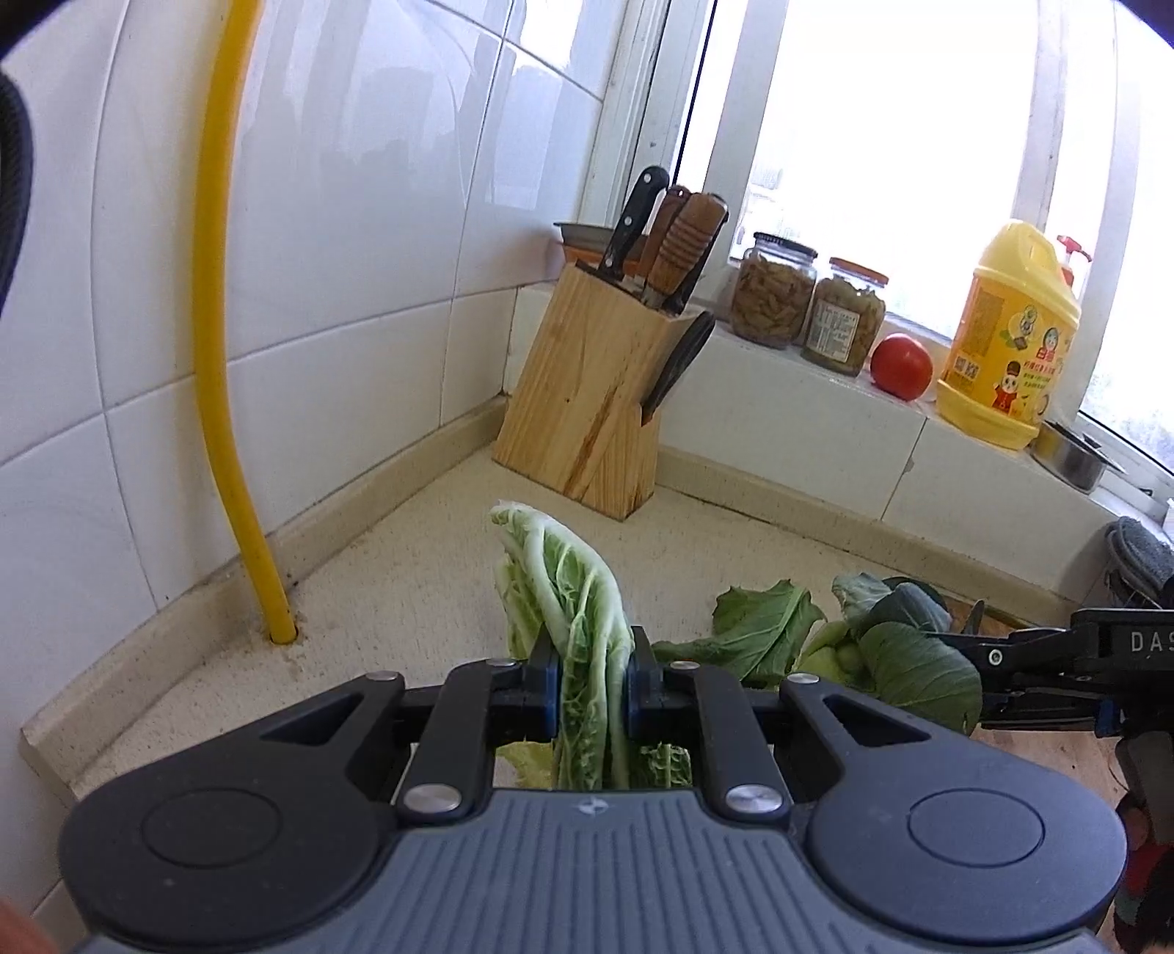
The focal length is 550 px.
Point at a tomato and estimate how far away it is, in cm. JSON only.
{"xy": [902, 365], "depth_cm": 48.6}
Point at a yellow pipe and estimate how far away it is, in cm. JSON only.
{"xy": [213, 177], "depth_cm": 17.8}
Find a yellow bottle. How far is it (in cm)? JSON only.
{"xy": [1021, 316], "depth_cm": 38.3}
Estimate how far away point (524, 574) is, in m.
0.14
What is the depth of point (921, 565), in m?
0.53
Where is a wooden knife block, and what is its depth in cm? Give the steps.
Position in the image: (572, 432)
Opposite edges: (525, 364), (659, 418)
Size in the image = √((659 - 525)² + (418 - 364)²) = 144 px
Physical size ≈ 13.5 cm
Depth = focal length · physical size / size in the image = 550 · 13.5 / 144 = 51.6 cm
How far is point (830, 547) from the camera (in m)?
0.55
